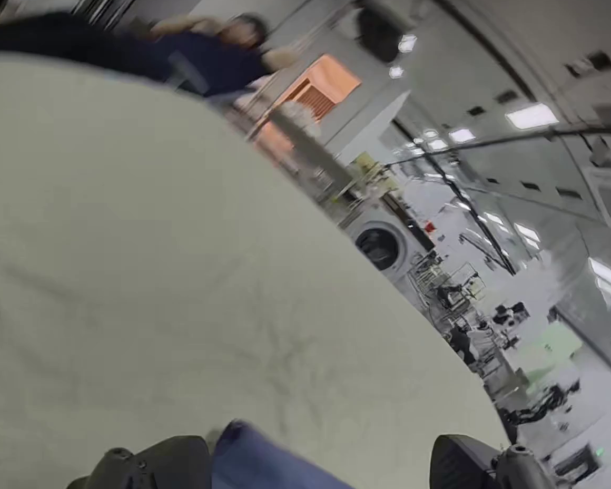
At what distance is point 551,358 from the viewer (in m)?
3.971

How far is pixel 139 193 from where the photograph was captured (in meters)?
0.360

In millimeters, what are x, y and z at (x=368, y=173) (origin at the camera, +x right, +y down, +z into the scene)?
(1600, -1883, 7613)

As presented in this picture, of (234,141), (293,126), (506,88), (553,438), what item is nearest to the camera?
(234,141)

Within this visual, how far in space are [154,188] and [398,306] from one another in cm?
84.4

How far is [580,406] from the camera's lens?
9.107ft

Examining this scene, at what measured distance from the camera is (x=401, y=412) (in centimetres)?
43.4

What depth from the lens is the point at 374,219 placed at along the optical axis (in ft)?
7.292

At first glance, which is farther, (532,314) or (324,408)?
(532,314)

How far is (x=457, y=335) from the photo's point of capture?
4.614m

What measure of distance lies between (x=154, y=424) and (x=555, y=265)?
8.437m

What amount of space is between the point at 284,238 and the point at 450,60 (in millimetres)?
8991

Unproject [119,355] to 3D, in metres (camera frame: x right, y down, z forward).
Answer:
(-0.141, 0.076, 0.186)

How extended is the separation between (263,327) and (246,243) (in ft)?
0.569

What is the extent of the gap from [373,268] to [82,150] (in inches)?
39.19

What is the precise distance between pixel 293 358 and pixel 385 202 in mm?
1988

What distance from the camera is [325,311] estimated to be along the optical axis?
50.7 centimetres

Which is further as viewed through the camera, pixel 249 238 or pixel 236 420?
pixel 249 238

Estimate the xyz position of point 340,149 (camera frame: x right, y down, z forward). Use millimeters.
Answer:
(774, -2254, 6841)

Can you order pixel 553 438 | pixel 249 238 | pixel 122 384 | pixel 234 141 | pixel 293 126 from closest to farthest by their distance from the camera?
1. pixel 122 384
2. pixel 249 238
3. pixel 234 141
4. pixel 293 126
5. pixel 553 438

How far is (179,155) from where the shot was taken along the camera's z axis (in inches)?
21.43

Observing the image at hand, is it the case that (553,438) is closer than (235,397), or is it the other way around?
(235,397)

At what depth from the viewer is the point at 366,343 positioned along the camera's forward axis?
1.773ft
